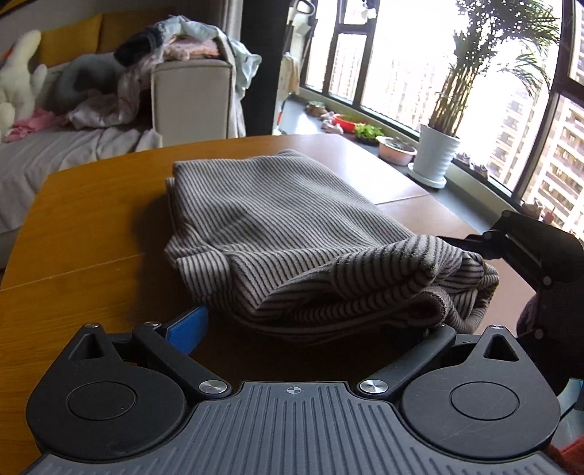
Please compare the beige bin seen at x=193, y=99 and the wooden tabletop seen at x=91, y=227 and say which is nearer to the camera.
the wooden tabletop
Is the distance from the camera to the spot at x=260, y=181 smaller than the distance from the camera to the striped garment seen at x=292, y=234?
no
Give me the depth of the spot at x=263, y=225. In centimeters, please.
18.8 cm
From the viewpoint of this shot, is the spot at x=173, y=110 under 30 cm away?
no
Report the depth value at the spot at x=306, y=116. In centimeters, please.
289.3 cm
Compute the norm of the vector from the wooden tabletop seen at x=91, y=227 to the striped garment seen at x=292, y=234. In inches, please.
8.9 in
